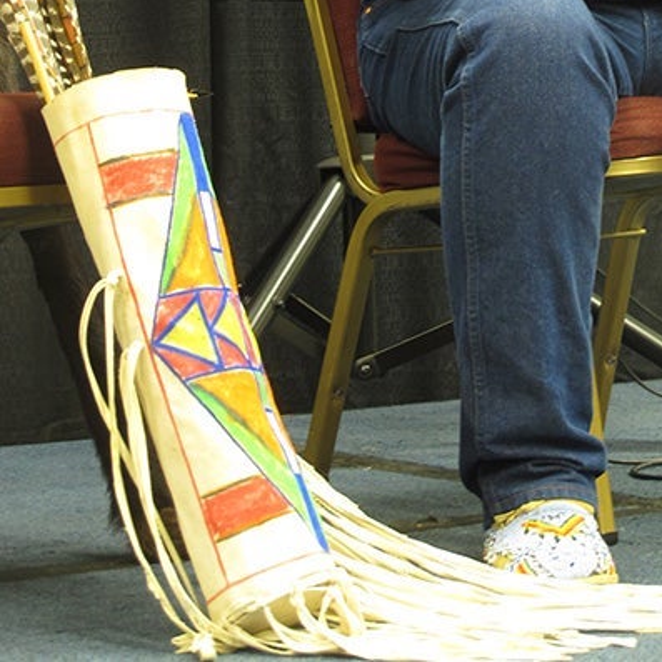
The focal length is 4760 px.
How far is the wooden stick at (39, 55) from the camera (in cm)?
476.6
